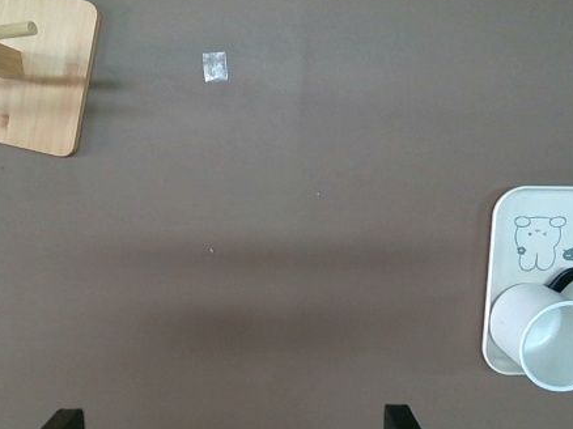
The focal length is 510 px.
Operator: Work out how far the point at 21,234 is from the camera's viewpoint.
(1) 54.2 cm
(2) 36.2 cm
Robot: (1)
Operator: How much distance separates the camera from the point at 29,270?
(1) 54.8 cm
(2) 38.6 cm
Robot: (1)
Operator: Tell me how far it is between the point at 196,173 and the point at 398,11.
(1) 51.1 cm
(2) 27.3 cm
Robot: (2)
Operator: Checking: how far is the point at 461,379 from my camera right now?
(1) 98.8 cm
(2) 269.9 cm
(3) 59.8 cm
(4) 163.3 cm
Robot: (3)
